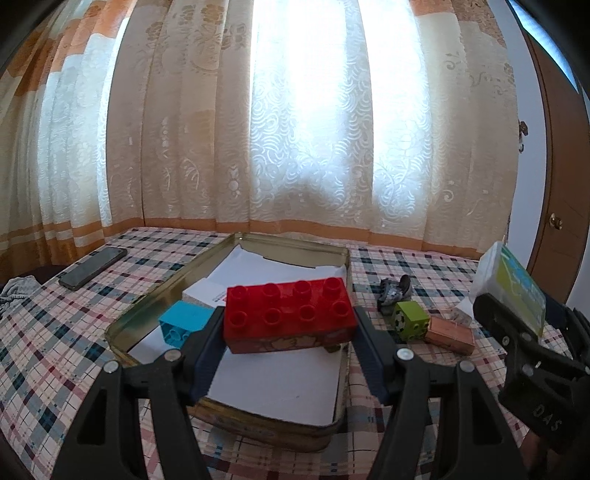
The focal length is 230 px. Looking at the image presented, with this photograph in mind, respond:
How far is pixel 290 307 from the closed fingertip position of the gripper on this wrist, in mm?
29

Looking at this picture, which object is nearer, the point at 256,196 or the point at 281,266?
the point at 281,266

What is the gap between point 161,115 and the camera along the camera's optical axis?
406 millimetres

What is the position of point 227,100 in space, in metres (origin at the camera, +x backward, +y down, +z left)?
(-0.382, -0.317, 0.128)

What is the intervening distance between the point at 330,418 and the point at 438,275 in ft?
1.241

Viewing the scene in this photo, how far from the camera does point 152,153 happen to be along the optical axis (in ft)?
1.475

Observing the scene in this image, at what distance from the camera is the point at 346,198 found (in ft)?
1.529

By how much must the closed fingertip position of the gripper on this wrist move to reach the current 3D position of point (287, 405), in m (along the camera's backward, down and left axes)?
(-0.016, 0.085, 0.001)

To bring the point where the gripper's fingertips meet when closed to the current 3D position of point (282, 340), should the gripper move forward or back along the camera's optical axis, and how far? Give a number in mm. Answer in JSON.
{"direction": "back", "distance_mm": 35}

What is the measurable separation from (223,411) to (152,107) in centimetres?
61.3

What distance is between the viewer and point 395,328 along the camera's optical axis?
0.799 feet

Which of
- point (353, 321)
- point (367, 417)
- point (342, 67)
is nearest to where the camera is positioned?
point (353, 321)

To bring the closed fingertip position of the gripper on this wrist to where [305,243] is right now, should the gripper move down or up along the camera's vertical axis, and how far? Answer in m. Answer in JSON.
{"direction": "up", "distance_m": 0.050}

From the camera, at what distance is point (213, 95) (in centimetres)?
38.5

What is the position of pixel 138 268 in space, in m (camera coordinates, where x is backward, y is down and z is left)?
(-0.337, 0.028, 0.266)

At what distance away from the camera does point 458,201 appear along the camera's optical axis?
0.429 meters

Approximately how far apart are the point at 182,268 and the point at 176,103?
413mm

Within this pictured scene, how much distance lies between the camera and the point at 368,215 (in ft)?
1.577

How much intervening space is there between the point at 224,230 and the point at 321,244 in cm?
26.7

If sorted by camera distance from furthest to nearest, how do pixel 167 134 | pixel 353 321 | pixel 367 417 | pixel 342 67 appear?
1. pixel 167 134
2. pixel 342 67
3. pixel 367 417
4. pixel 353 321

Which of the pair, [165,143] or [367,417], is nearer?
[367,417]

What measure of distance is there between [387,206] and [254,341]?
463 millimetres

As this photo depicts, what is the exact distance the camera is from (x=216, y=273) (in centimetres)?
32.3

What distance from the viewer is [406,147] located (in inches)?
15.52

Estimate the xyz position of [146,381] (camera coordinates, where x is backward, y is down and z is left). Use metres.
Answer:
(-0.061, 0.048, 0.053)

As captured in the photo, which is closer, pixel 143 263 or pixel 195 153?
pixel 143 263

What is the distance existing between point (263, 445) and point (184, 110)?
0.587 metres
